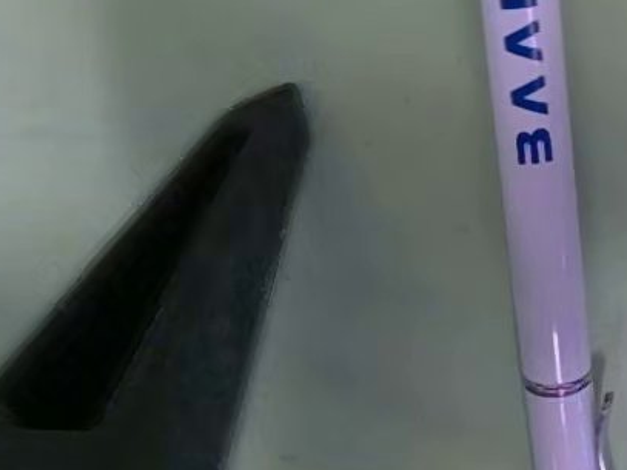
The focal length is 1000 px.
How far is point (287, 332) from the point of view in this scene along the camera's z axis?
0.471ft

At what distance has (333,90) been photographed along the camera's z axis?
129 millimetres

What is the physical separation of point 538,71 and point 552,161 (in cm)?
1.1

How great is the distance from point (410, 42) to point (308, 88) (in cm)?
1.4

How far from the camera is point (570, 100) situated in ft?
0.400

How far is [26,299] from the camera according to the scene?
0.151 meters

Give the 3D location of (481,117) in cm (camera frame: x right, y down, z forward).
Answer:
(2.1, -1.5, 12.6)

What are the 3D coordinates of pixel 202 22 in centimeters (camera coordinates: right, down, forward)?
(-1.3, -2.6, 13.0)

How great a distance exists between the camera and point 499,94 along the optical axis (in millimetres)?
118

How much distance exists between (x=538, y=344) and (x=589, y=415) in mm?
13

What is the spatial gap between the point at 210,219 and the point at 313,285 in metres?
0.043

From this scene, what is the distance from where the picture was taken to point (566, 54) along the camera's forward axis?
0.394 ft

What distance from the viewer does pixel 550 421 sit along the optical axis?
0.434 ft

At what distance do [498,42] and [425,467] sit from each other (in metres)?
0.065

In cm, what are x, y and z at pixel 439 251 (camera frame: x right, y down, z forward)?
(1.7, 0.2, 13.4)

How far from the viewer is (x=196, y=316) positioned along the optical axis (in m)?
0.093

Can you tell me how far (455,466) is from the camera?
5.73 inches
